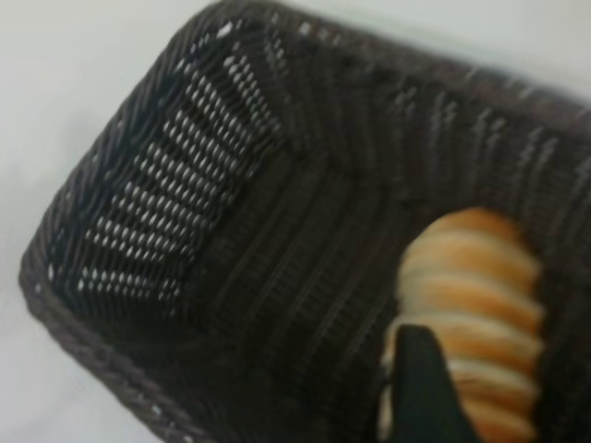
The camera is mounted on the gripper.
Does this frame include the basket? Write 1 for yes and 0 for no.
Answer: 1
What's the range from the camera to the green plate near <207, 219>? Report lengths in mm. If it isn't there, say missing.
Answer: missing
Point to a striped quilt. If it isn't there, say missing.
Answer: missing
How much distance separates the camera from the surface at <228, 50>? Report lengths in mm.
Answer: 330
